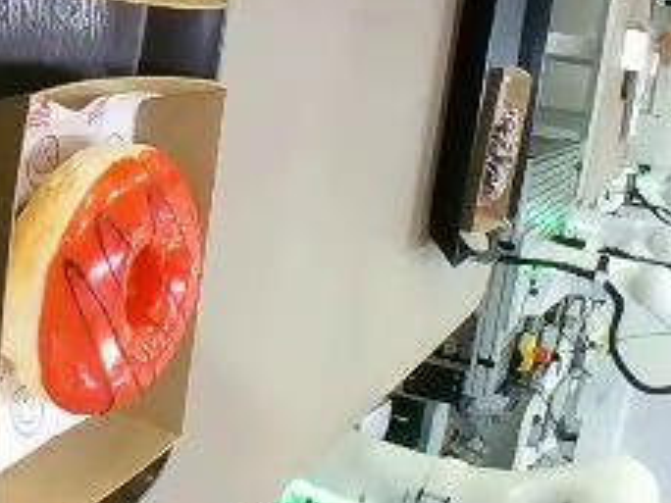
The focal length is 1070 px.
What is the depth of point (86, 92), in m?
0.310
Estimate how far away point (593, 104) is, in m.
2.395
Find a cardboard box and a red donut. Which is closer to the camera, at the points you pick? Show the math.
Cardboard box: at (95, 457), depth ~ 37.8 cm
Red donut: at (107, 236), depth ~ 32.7 cm
Depths: 32.7 < 37.8
Answer: red donut
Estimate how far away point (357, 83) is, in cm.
63.8
